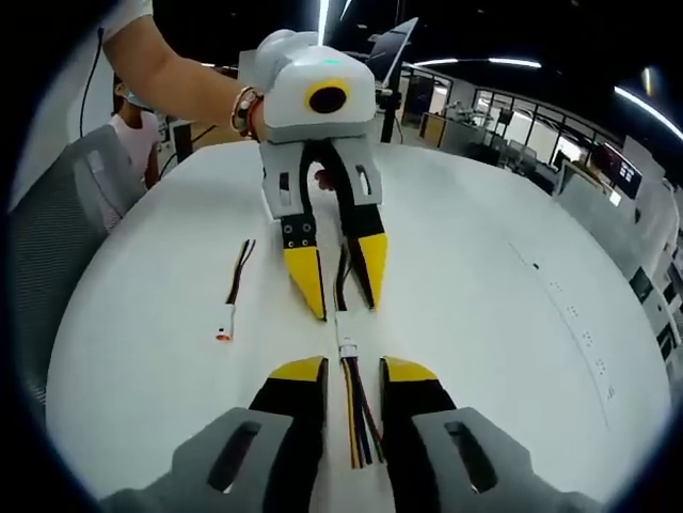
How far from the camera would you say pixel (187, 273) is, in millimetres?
160 millimetres
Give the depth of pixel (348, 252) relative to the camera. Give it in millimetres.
202 millimetres
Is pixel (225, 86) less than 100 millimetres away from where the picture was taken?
no
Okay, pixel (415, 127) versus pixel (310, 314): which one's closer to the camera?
pixel (310, 314)
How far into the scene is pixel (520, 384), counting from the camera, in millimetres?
114 millimetres
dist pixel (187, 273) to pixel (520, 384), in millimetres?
287 millimetres
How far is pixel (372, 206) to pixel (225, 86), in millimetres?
215 millimetres
